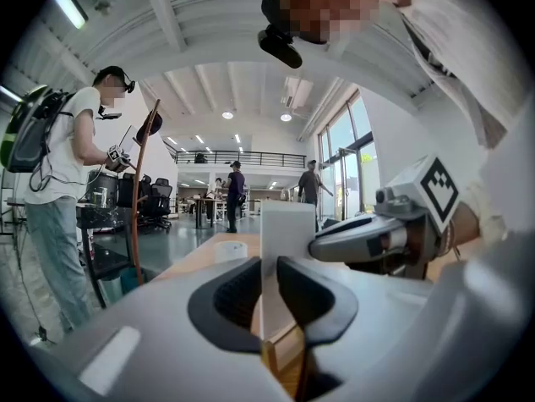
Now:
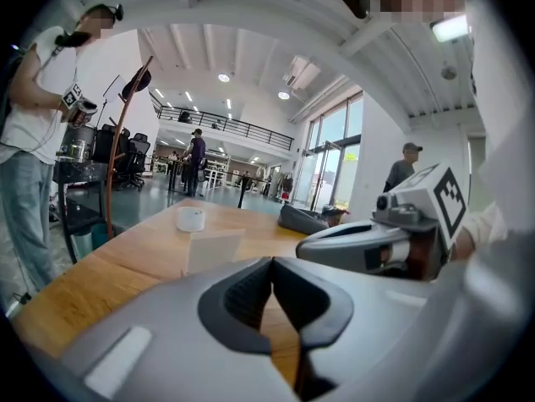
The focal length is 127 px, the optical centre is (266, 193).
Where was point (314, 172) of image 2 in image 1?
[336, 182]
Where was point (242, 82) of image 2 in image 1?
[245, 115]
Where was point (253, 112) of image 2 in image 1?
[261, 140]
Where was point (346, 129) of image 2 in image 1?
[354, 131]
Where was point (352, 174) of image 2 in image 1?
[375, 174]
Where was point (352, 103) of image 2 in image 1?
[352, 105]
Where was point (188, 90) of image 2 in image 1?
[198, 134]
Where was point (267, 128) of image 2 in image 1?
[278, 152]
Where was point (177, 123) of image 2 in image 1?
[194, 164]
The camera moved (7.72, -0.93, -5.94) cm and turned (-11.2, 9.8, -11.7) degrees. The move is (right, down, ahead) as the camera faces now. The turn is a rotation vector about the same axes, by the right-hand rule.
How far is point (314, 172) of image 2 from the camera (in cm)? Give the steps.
Same point in image 1: (336, 182)
Lens distortion: small
Corrected for the turn = (336, 182) rotated by (11.2, -9.8, 11.7) degrees = (314, 170)
Shift in y = 170 - 172 = -2 px, too small to triangulate
Depth ≈ 491.1 cm
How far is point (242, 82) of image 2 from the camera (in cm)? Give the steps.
Same point in image 1: (245, 115)
Lens distortion: too large to triangulate
Depth ≈ 469.9 cm
